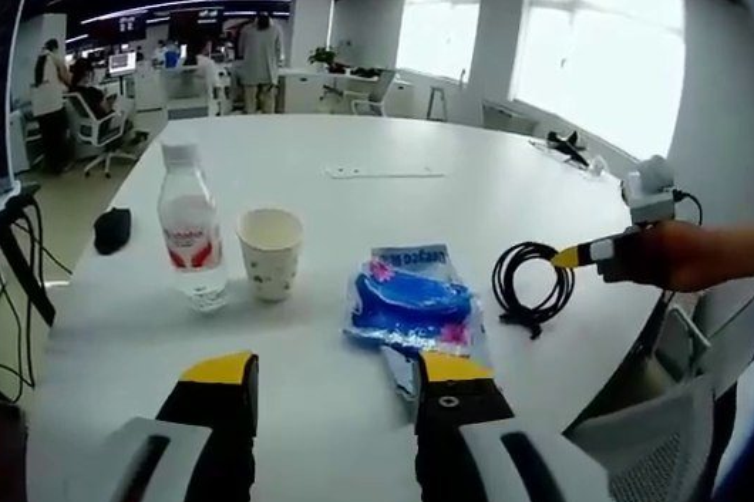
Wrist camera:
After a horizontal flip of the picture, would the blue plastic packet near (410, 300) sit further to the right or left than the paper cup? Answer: left
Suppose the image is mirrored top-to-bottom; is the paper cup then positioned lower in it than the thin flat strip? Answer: no
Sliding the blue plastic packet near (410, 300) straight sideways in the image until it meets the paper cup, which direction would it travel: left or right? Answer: left
